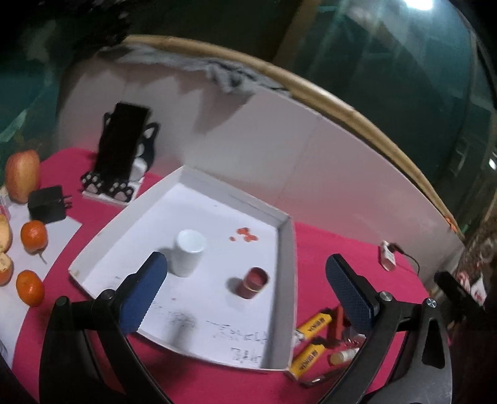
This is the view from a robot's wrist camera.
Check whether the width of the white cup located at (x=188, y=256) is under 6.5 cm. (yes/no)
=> yes
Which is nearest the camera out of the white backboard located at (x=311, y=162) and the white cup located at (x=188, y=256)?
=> the white cup
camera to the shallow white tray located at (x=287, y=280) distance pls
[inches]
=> approx. 10.5 in
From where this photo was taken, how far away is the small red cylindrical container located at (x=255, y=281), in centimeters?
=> approx. 22.1 cm
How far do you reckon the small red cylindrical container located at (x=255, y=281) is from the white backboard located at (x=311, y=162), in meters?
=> approx. 0.275 m
